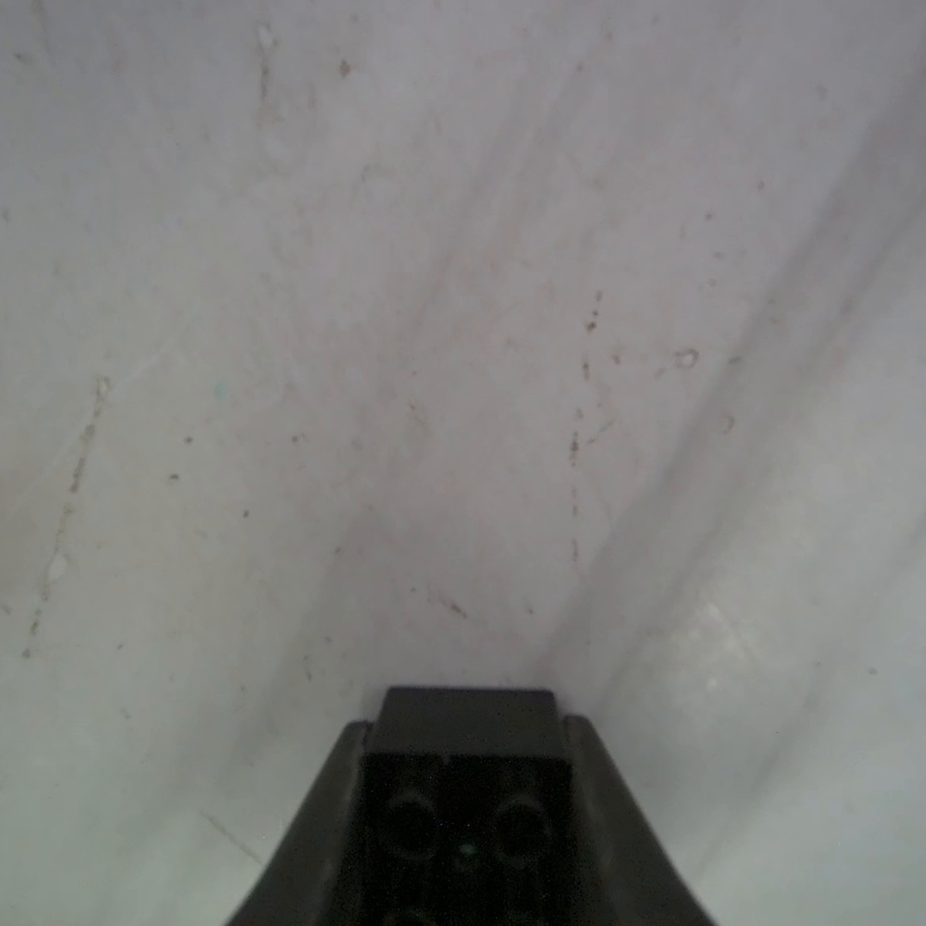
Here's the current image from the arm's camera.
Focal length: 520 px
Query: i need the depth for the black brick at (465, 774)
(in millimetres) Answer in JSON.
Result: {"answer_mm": 79}
